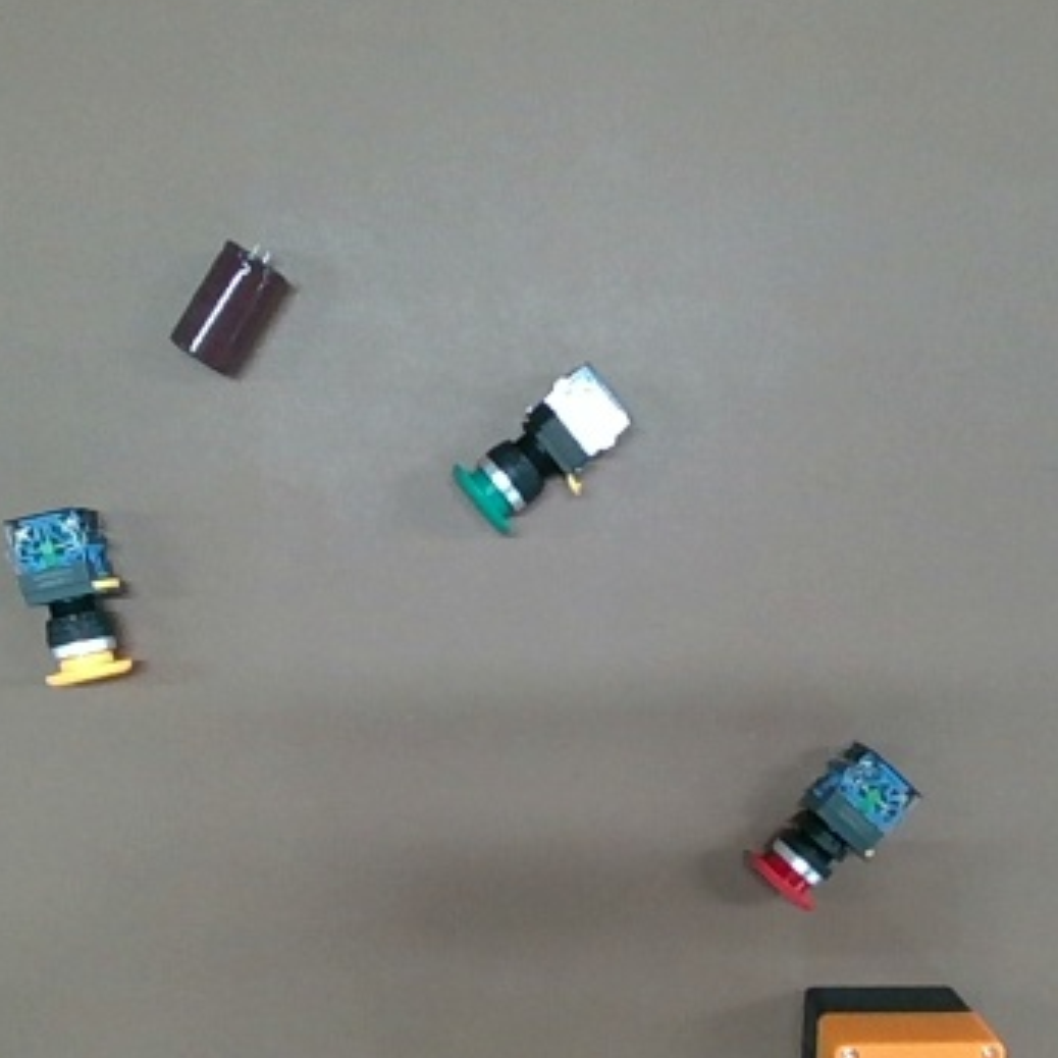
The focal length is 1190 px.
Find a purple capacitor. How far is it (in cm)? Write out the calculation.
Location: (233, 307)
Opposite edges: (202, 359), (265, 251)
Size in the image = √((265 - 202)² + (359 - 251)²) = 125 px
Actual size ≈ 5.4 cm
Depth = focal length × actual size / size in the image = 1190 × 5.4 / 125 = 51.4 cm
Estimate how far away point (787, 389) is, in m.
0.54
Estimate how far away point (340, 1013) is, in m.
0.59
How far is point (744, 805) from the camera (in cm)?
57.5
